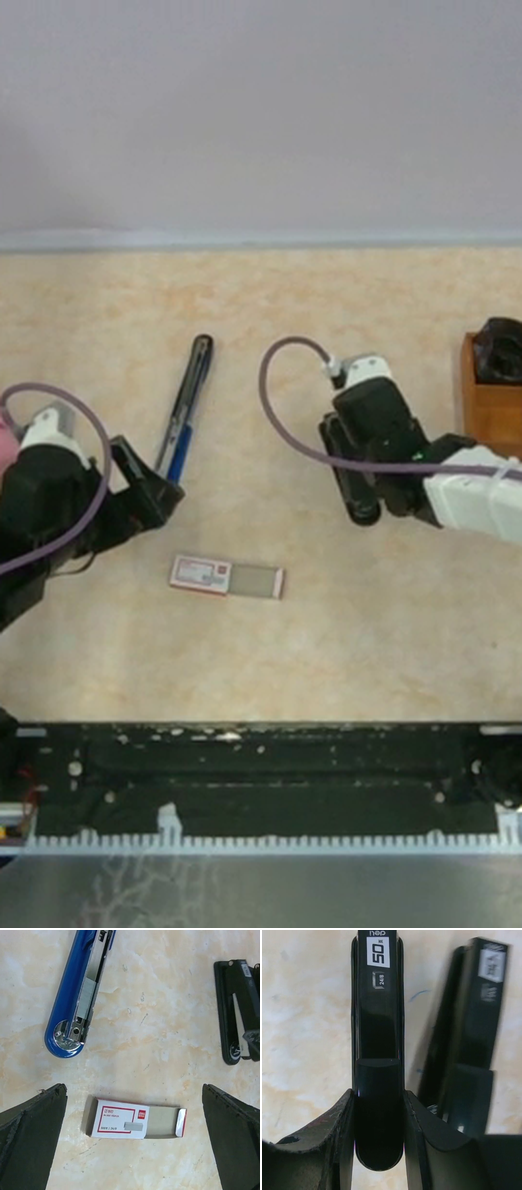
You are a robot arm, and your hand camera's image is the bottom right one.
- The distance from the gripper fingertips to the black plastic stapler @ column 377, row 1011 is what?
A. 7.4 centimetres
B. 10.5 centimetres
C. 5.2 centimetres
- C.
